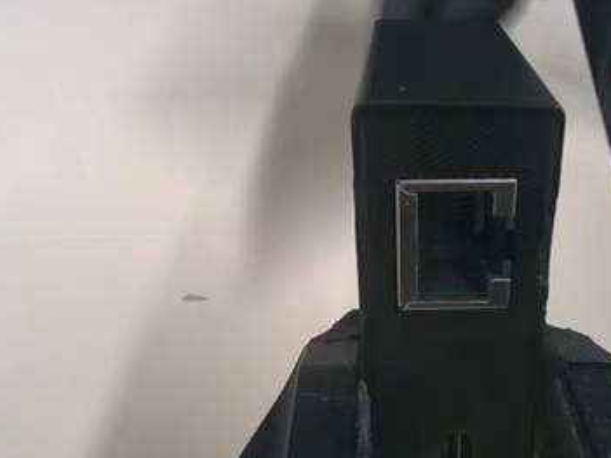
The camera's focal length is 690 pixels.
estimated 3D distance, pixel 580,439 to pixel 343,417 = 2.4 cm
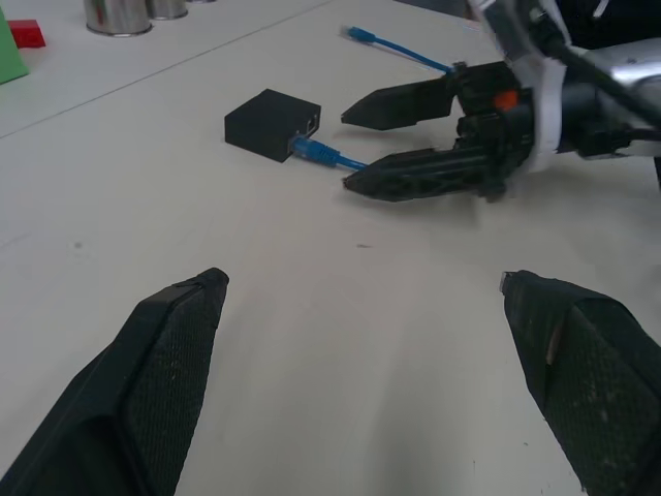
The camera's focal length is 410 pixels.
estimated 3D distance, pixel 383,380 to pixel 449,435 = 3.1 cm
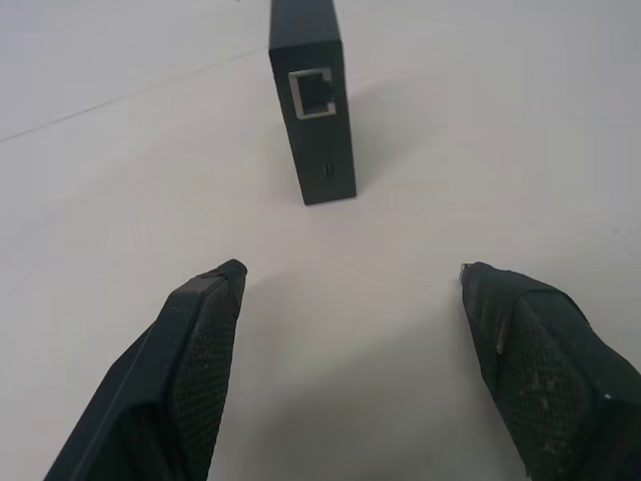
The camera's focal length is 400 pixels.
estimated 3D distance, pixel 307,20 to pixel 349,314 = 8.0 cm
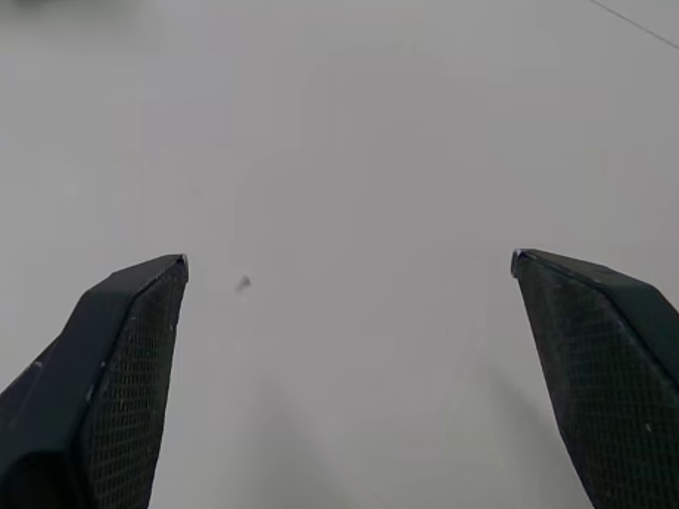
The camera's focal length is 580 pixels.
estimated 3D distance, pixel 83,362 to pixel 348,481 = 8.9 cm
